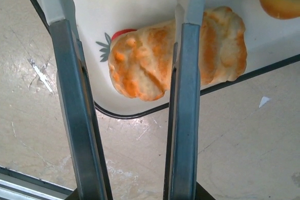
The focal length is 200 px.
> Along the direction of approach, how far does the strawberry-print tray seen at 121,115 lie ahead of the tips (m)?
0.126
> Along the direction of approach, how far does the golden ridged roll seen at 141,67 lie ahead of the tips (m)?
0.090
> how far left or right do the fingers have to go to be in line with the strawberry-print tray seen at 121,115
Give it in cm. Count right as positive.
-1.9
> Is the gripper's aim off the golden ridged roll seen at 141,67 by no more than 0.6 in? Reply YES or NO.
NO
